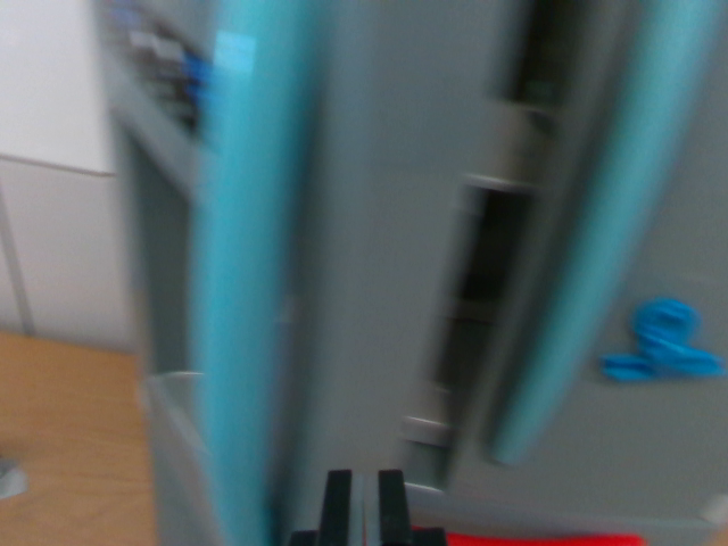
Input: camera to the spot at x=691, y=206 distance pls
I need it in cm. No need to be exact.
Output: 27 centimeters.
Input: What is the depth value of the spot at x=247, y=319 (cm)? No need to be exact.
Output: 18 centimeters.
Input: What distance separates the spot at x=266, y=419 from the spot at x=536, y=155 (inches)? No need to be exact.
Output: 6 inches.
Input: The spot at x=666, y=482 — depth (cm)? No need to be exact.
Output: 38 centimeters.
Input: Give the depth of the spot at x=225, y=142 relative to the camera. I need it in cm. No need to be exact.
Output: 16 centimeters.
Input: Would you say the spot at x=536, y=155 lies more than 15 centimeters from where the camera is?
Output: Yes.
